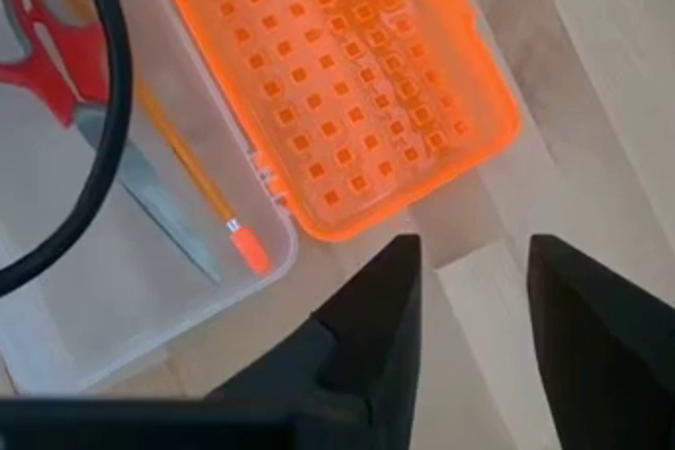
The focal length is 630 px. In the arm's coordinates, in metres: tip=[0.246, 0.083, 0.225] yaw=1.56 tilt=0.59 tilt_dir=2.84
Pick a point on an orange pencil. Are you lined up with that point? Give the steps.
Orange pencil: pixel (204, 177)
Where the gripper would land: (358, 275)
Offset right in the picture ≈ -0.084 m
Offset up in the picture ≈ 0.051 m
Picture right, in the arm's axes = (cos(yaw), sin(yaw)) = (cos(1.56), sin(1.56)) = (0.011, 1.000)
Picture up, in the arm's axes = (-sin(yaw), cos(yaw)) = (-1.000, 0.011)
Move = offset right × picture right + offset up × picture up = -0.084 × (0.011, 1.000) + 0.051 × (-1.000, 0.011) = (-0.052, -0.083) m
New position = tip + move = (0.246, 0.083) + (-0.052, -0.083) = (0.194, 0.000) m
Distance to move = √((-0.052)² + (-0.083)²) = 0.098 m
Lined up (within 0.02 m)? 0.098 ≥ 0.02, so no
